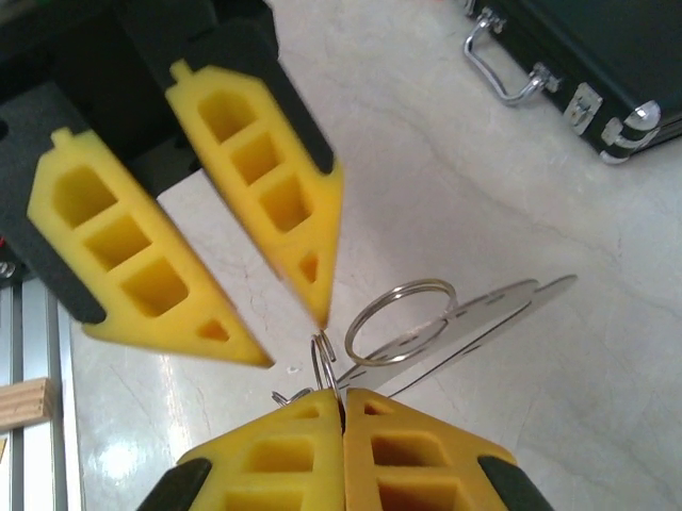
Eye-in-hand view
Tell me the distance from the camera to the surface at (471, 284). Say it as you would aloud. Answer: thirty-four centimetres
What's the range from the camera to the surface at (369, 395)? Say it as you would aloud. Answer: nine centimetres
Where along the depth axis is the surface at (113, 401), counting from the camera? Say it as you would aloud. Answer: thirty-one centimetres
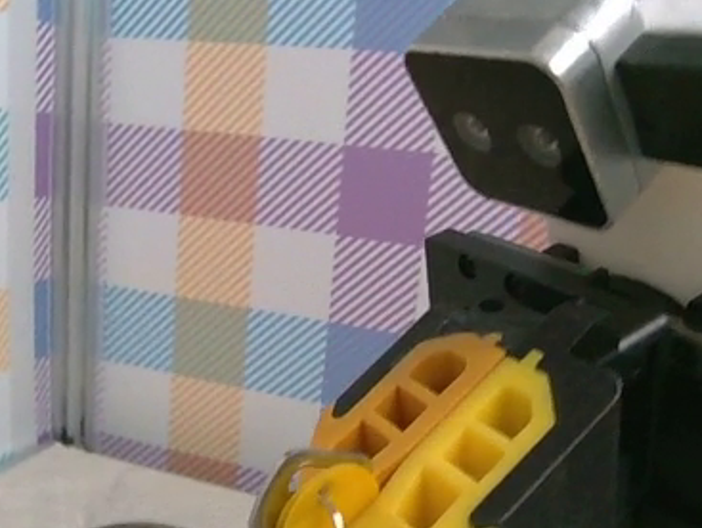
Tell me the distance from the camera to the surface at (649, 370). Say it as you would aloud. Answer: fifteen centimetres
What's the range from the camera to the surface at (2, 504)? Say it as you would aloud. Answer: sixty-five centimetres
Where along the depth axis is the surface at (601, 375), counting from the camera? Say it as you would aloud. Answer: fourteen centimetres
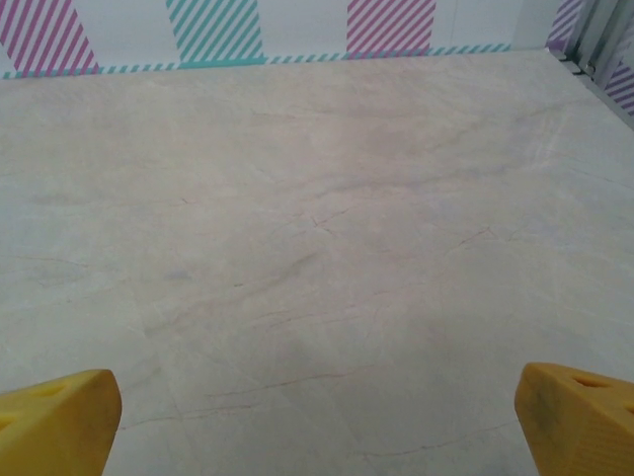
Tell me the distance from the camera to the surface at (68, 306). Say it as you would aloud. Answer: twenty centimetres
What's the range from the camera to the surface at (237, 156)? Say it as you would aloud. Answer: twenty-nine centimetres
Where along the depth axis is the surface at (423, 25), counting from the camera? Say it as you would aloud. Answer: forty-one centimetres
